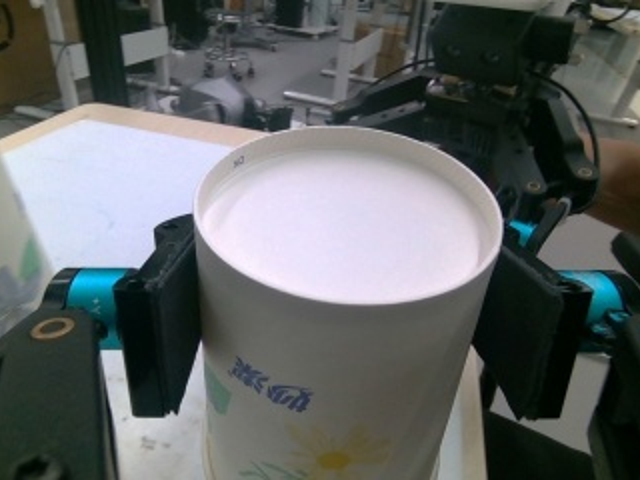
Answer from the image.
| the surface at <527, 321> depth from viewpoint | 8.2cm |
| the surface at <409, 181> depth from viewpoint | 9.9cm |
| the surface at <373, 71> depth from viewpoint | 334.8cm |
